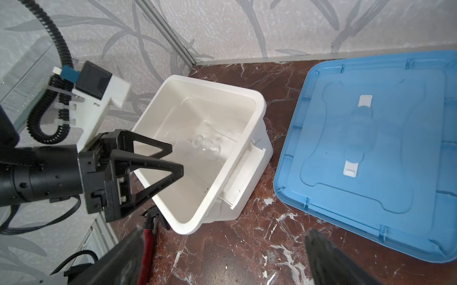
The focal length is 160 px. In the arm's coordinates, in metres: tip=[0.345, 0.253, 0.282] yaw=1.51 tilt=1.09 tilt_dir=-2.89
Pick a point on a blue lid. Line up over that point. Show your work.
Blue lid: pixel (373, 127)
Spot straight below the gripper: (296, 240)
Error right in the picture ~ 0.177 m
Error up in the picture ~ 0.172 m
Picture right, in the arm's axes = (cos(yaw), sin(yaw)) = (cos(1.51), sin(1.51)) = (0.061, 0.998)
Picture up, in the arm's axes = (-sin(yaw), cos(yaw)) = (-0.998, 0.061)
Move = error right * picture right + error up * picture up = 0.177 * (0.061, 0.998) + 0.172 * (-0.998, 0.061) = (-0.161, 0.187) m
New position = tip + move = (0.345, 0.253) + (-0.161, 0.187) = (0.184, 0.440) m
Distance to move = sqrt((-0.161)**2 + 0.187**2) = 0.247 m
Lined up before moving (within 0.02 m)? 0.247 >= 0.02, so no
